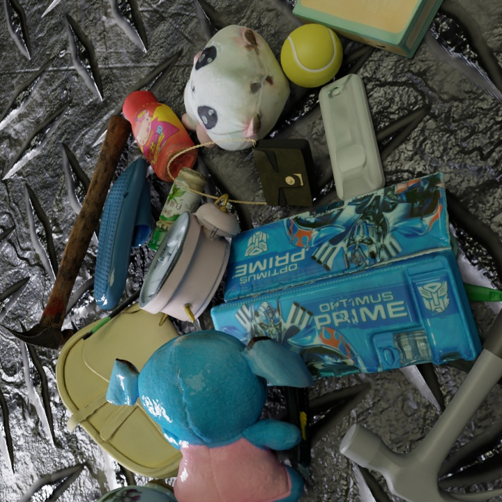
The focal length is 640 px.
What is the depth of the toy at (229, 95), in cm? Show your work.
Edges: (235, 25), (235, 151)
Physical size ≈ 14.6 cm
Apparent size = 151 − 25 = 126 px
Distance = focal length × physical size ÷ apparent size = 640 × 14.6 ÷ 126 = 74.2 cm
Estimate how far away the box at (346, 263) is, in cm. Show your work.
Edges: (211, 321), (457, 265)
Physical size ≈ 23.6 cm
Apparent size = √((457 − 211)² + (321 − 265)²) = 252 px
Distance = focal length × physical size ÷ apparent size = 640 × 23.6 ÷ 252 = 59.9 cm
